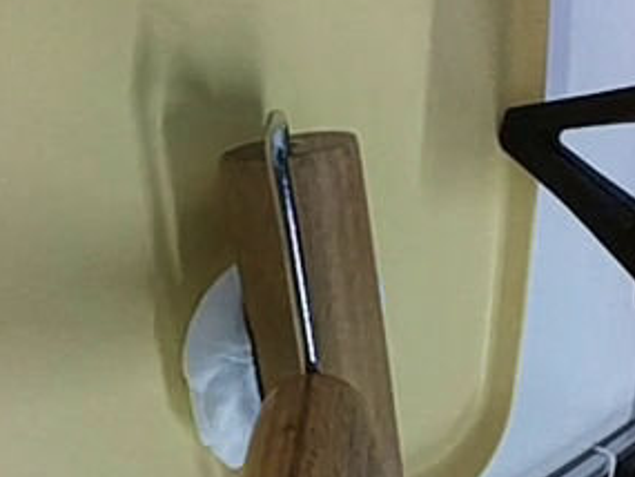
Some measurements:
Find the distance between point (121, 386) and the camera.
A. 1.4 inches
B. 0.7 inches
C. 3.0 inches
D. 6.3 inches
D
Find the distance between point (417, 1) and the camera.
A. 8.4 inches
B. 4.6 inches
A
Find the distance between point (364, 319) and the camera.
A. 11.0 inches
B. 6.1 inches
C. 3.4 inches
B
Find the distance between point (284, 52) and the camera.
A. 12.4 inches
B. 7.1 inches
B
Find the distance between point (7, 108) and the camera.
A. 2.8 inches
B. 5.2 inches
B
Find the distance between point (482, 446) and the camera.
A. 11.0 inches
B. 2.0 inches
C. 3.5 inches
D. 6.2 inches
A
